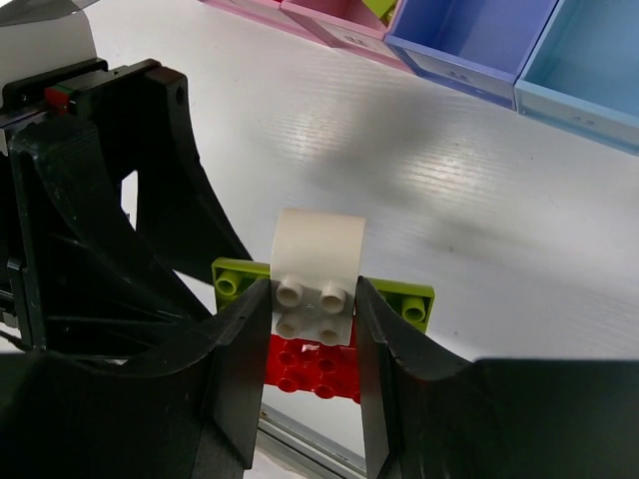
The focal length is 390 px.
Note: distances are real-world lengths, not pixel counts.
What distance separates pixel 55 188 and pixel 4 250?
4.8 cm

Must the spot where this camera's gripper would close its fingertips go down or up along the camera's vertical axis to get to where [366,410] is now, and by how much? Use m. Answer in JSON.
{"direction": "down", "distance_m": 0.025}

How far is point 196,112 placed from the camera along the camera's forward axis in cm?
37.7

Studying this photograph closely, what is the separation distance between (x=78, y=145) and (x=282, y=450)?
34.3 cm

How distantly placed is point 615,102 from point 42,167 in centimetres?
28.6

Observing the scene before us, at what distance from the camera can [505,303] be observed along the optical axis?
27.1 cm

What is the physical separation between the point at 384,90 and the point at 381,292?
18.7 centimetres

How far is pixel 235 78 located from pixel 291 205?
0.420ft

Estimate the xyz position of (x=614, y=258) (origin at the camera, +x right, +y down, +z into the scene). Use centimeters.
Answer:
(17.8, 1.4, 24.1)

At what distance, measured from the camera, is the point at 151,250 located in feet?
0.492

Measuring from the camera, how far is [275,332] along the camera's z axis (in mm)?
153

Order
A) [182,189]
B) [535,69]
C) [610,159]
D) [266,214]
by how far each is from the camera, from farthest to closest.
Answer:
[266,214] → [610,159] → [535,69] → [182,189]

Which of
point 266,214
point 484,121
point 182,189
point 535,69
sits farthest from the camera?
point 266,214

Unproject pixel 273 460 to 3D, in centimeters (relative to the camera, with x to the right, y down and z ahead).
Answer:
(-5.3, 21.3, 37.0)

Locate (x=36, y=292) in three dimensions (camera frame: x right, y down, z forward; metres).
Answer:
(-0.104, 0.020, 0.138)

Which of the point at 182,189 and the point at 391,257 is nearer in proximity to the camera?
the point at 182,189

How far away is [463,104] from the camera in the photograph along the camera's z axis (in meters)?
0.271

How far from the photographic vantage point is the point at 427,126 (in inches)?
11.14

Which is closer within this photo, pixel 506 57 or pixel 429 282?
pixel 506 57

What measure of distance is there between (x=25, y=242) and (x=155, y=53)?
0.336m

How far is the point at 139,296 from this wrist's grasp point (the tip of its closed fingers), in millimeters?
69

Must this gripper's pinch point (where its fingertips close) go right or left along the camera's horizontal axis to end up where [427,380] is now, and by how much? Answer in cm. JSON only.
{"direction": "right", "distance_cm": 1.6}

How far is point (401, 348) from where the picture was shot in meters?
0.082

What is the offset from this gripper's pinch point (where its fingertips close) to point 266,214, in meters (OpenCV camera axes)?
(-0.050, -0.039, 0.203)

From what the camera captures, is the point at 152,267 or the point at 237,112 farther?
the point at 237,112

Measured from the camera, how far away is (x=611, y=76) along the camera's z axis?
23.1cm

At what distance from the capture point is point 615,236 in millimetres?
240
